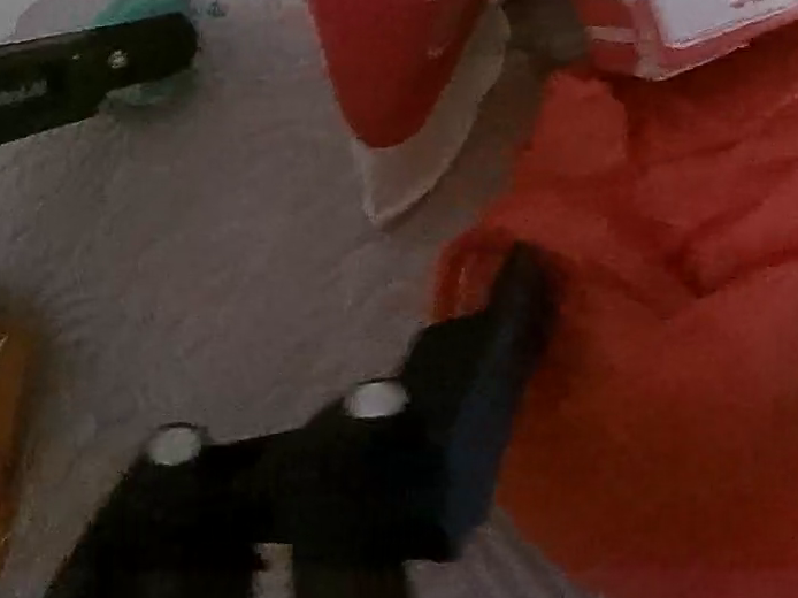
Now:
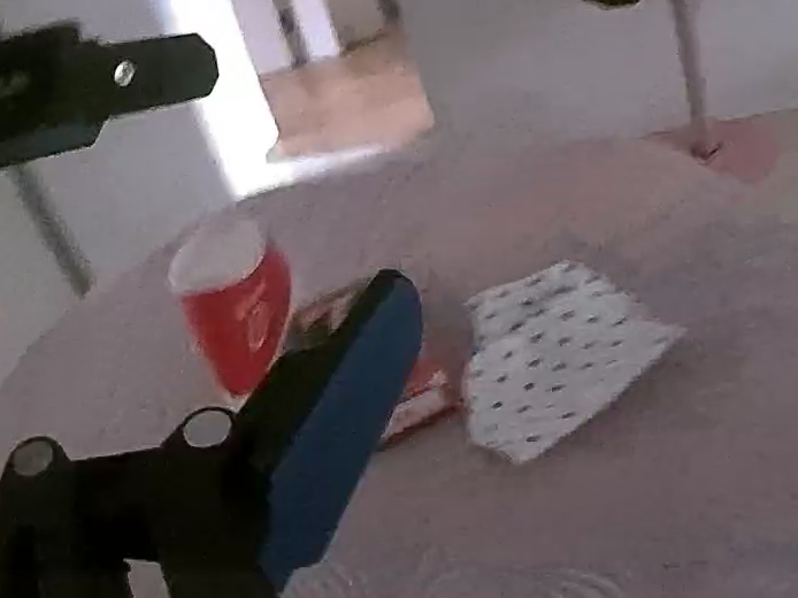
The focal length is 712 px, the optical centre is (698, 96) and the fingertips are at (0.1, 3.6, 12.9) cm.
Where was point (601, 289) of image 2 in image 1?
out of view
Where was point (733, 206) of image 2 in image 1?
out of view
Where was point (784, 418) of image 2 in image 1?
out of view
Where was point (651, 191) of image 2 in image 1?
out of view
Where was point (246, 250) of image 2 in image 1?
out of view
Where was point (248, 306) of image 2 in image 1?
out of view
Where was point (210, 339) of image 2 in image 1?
[348, 14]
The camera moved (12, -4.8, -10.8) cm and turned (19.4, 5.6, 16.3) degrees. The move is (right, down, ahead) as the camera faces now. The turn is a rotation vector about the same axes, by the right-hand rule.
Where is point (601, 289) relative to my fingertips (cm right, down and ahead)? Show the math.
Same point in image 1: out of view, so can't triangulate
Depth ≈ 28.9 cm
Right of the camera ≈ -4.0 cm
Down from the camera ≈ 8.1 cm
From the fingertips = (right, down, depth) - fingertips = (-4.0, 8.1, 28.9) - (0.1, 3.6, 12.9) = (-4.1, 4.5, 16.0) cm
Between the fingers? no
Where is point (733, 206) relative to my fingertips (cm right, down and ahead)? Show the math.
Same point in image 1: out of view, so can't triangulate
Depth ≈ 34.0 cm
Right of the camera = (x - centre x) × depth / focal length = (733 - 698) × 34.0 / 712 = 1.7 cm
Down from the camera = (y - centre y) × depth / focal length = (206 - 96) × 34.0 / 712 = 5.3 cm
From the fingertips = (right, down, depth) - fingertips = (1.7, 5.3, 34.0) - (0.1, 3.6, 12.9) = (1.6, 1.7, 21.1) cm
Between the fingers? no
